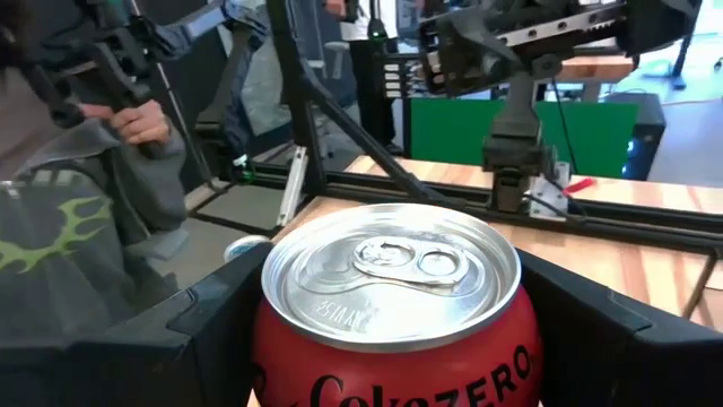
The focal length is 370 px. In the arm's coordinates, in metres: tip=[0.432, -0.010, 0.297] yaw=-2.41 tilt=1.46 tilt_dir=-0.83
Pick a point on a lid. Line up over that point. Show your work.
Lid: at (390, 277)
Spot straight below the gripper: (394, 262)
Error right in the picture ≈ -0.002 m
Error up in the picture ≈ -0.028 m
Picture right, in the arm's axes = (cos(yaw), sin(yaw)) = (cos(-2.41), sin(-2.41)) = (-0.744, -0.668)
Picture up, in the arm's axes = (-sin(yaw), cos(yaw)) = (0.668, -0.744)
Move = error right × picture right + error up × picture up = -0.002 × (-0.744, -0.668) + (-0.028) × (0.668, -0.744) = (-0.017, 0.022) m
New position = tip + move = (0.432, -0.010) + (-0.017, 0.022) = (0.415, 0.012) m
Distance to move = √((-0.017)² + 0.022²) = 0.028 m
Lined up already (within 0.02 m)? 0.028 ≥ 0.02, so no
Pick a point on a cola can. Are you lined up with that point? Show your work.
Cola can: at (398, 323)
Spot straight below the gripper: (394, 262)
Error right in the picture ≈ -0.001 m
Error up in the picture ≈ -0.039 m
Picture right, in the arm's axes = (cos(yaw), sin(yaw)) = (cos(-2.41), sin(-2.41)) = (-0.744, -0.668)
Picture up, in the arm's axes = (-sin(yaw), cos(yaw)) = (0.668, -0.744)
Move = error right × picture right + error up × picture up = -0.001 × (-0.744, -0.668) + (-0.039) × (0.668, -0.744) = (-0.025, 0.030) m
New position = tip + move = (0.432, -0.010) + (-0.025, 0.030) = (0.407, 0.020) m
Distance to move = √((-0.025)² + 0.030²) = 0.039 m
Lined up (within 0.02 m)? 0.039 ≥ 0.02, so no
